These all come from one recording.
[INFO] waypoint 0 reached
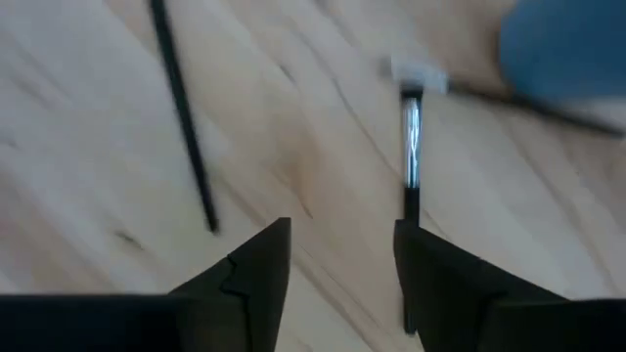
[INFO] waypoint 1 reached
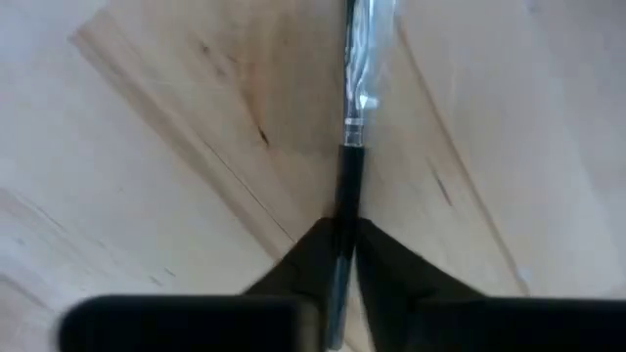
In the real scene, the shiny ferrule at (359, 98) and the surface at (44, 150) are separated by 8.5 cm, point to point.
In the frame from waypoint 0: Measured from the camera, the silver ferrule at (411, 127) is 16.6 cm away.
